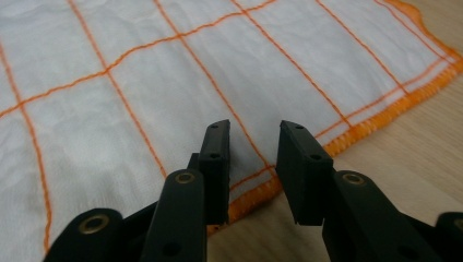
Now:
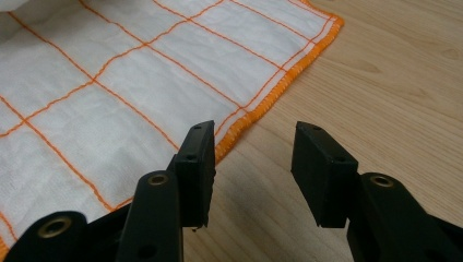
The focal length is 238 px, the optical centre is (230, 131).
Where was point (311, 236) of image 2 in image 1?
hidden
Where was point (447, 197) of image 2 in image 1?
out of view
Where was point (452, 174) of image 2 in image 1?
out of view
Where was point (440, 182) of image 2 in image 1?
out of view
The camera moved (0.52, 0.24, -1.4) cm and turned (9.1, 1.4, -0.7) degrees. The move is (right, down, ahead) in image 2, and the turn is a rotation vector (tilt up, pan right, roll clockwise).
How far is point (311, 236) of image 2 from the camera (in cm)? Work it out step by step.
In image 1: hidden, so can't triangulate
Depth by eye ≈ 11.3 cm
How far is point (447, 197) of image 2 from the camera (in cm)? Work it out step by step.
In image 1: out of view, so can't triangulate
Depth by eye ≈ 12.7 cm
